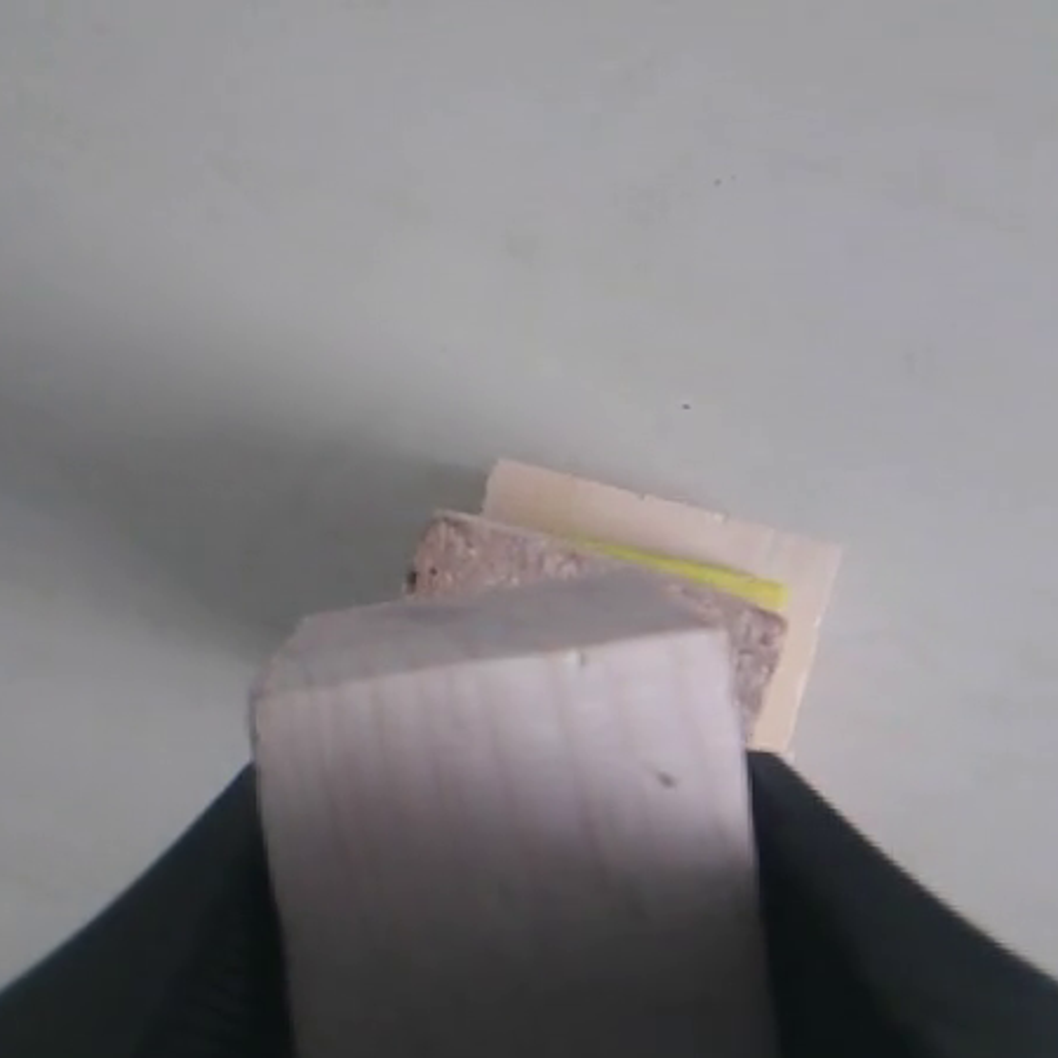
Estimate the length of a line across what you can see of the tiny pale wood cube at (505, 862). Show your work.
Actual size ≈ 3.9 cm
Edges: (275, 891), (751, 833)
Apparent size = √((751 − 275)² + (891 − 833)²) = 480 px
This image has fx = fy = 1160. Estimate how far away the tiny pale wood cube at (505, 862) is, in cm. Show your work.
Depth = focal length × actual size / apparent size = 1160 × 3.9 / 480 = 9.4 cm
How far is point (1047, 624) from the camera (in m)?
0.325
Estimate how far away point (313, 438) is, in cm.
36.2
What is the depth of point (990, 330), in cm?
33.1
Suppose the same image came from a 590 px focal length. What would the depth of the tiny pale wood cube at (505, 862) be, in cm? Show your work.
Depth = focal length × actual size / apparent size = 590 × 3.9 / 480 = 4.8 cm
